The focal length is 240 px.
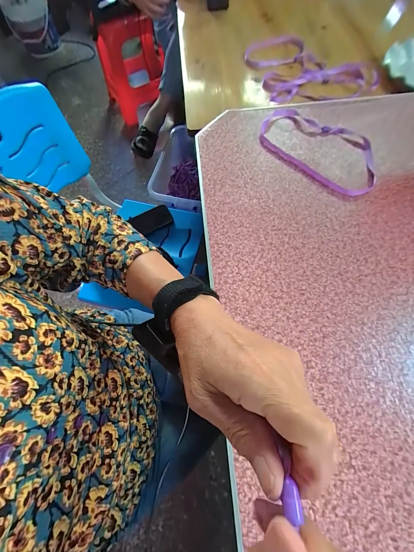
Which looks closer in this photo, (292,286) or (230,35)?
(292,286)

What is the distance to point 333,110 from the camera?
0.442 m

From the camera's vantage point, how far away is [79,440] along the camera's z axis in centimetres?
22.6

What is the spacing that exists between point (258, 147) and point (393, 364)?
1.245 feet

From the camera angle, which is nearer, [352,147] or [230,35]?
[352,147]

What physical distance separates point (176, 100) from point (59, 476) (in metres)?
1.226

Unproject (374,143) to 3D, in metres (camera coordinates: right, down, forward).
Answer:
(0.284, -0.226, 0.411)

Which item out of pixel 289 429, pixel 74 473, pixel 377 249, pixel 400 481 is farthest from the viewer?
pixel 377 249

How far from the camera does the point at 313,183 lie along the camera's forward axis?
387 millimetres

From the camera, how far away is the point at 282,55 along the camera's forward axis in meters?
0.536

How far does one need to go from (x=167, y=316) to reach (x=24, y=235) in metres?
0.147

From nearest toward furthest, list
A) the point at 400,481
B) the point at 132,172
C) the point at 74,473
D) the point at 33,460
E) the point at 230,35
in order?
the point at 33,460 → the point at 74,473 → the point at 400,481 → the point at 230,35 → the point at 132,172

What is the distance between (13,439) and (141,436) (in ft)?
0.678

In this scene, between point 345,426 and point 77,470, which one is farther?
point 345,426

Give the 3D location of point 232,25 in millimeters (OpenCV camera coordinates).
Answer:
(65, -629, 609)

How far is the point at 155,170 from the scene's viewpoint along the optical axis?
3.422 ft

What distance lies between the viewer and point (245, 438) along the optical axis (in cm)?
13.0

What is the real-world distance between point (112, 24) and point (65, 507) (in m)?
1.927

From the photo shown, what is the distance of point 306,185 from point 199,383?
35.5cm

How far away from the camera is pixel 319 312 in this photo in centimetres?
30.8

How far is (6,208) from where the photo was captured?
0.205 meters

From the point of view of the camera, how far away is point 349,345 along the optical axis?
0.291 m

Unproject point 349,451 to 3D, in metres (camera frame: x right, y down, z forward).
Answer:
(0.147, 0.182, 0.250)
